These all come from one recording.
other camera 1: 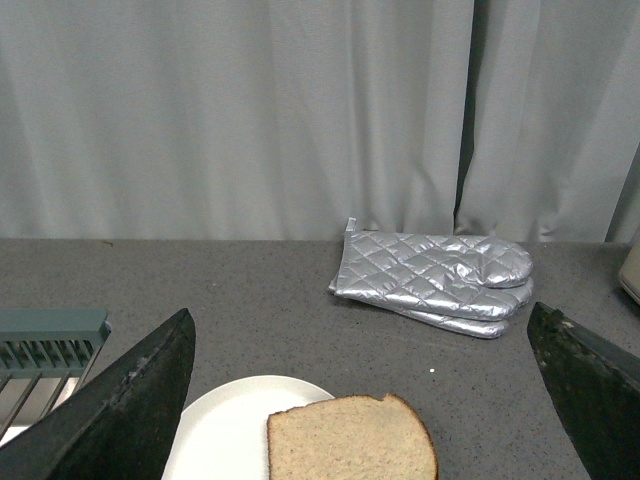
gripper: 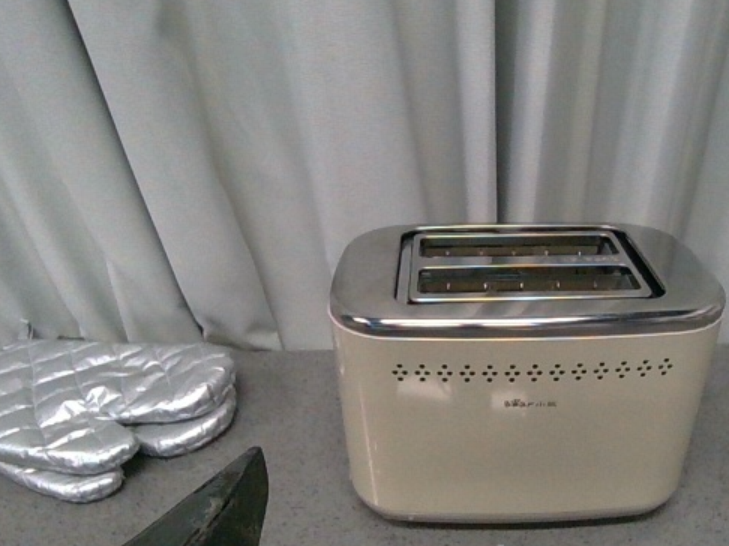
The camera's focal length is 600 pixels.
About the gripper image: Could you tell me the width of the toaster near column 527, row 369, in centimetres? 23.3
